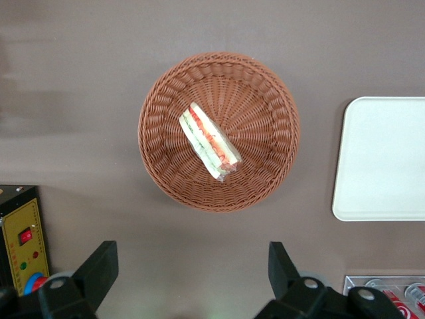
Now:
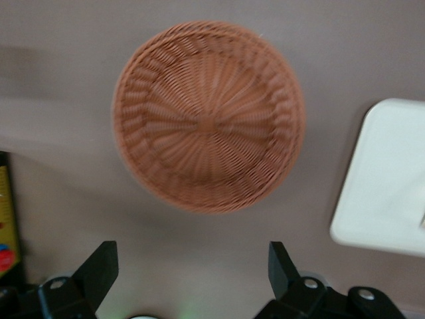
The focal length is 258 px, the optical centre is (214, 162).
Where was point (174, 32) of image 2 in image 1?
[186, 64]
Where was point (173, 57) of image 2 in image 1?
[184, 83]
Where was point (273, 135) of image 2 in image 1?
[275, 137]
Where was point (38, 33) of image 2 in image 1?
[63, 77]
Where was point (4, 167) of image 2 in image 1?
[34, 200]
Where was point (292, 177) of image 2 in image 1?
[293, 171]
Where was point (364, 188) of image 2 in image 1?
[353, 172]
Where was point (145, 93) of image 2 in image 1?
[163, 116]
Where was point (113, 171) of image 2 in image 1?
[136, 189]
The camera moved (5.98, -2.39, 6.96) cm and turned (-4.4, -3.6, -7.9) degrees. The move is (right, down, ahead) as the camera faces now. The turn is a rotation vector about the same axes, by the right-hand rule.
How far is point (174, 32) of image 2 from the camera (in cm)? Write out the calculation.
Match in image 1: (186, 64)
Lens distortion: small
Without the rotation = (186, 64) rotated by (4.4, 3.6, 7.9) degrees = (217, 39)
Parallax in x = 217 - 174 = 43 px
Pixels from centre = 217 - 214 = 3 px
Depth = (focal length · move right - pixels from centre · move ahead) / parallax = (258 · 5.98 - 3 · 6.96) / 43 = (1542.84 - 20.88) / 43 = 1521.96 / 43 = 35.4 cm
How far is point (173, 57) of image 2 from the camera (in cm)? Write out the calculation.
Match in image 1: (184, 83)
Lens distortion: small
Without the rotation = (184, 83) rotated by (4.4, 3.6, 7.9) degrees = (212, 59)
Parallax in x = 212 - 173 = 39 px
Pixels from centre = 212 - 214 = -2 px
Depth = (focal length · move right - pixels from centre · move ahead) / parallax = (258 · 5.98 - (-2) · 6.96) / 39 = (1542.84 - (-13.92)) / 39 = 1556.76 / 39 = 39.9 cm
